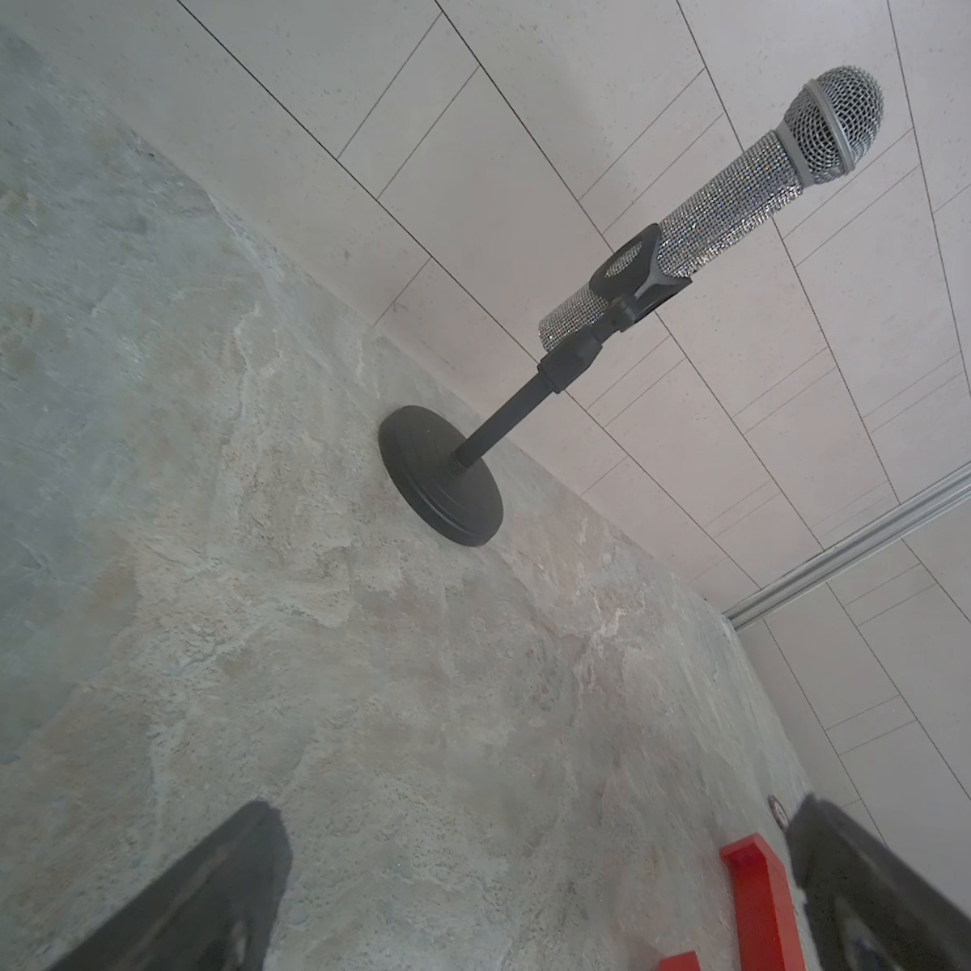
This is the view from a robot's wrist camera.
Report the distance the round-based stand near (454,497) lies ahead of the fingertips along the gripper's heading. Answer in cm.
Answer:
27 centimeters
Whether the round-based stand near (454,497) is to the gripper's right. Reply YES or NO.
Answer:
NO
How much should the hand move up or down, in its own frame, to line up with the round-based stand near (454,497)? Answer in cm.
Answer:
down: 7 centimeters
